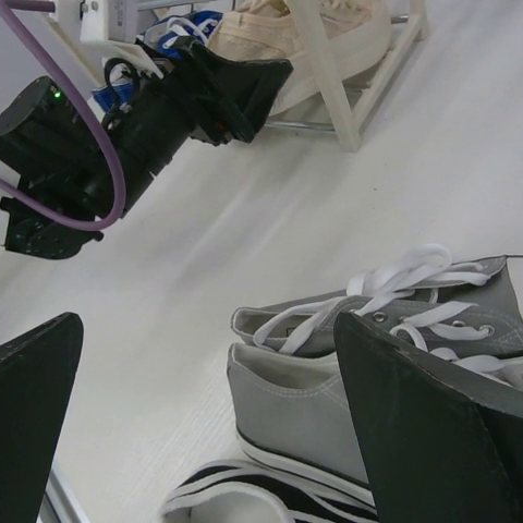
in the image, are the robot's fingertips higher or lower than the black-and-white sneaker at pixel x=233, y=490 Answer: In the image, the robot's fingertips appear higher than the black-and-white sneaker at pixel x=233, y=490.
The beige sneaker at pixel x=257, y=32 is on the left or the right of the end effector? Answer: Right.
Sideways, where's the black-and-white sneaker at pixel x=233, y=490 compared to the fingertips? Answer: 1.4 centimetres to the right, roughly.
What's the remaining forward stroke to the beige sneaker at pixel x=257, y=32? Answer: 33.4 centimetres from the fingertips.
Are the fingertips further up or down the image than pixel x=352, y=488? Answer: In the image, the fingertips appear further up.
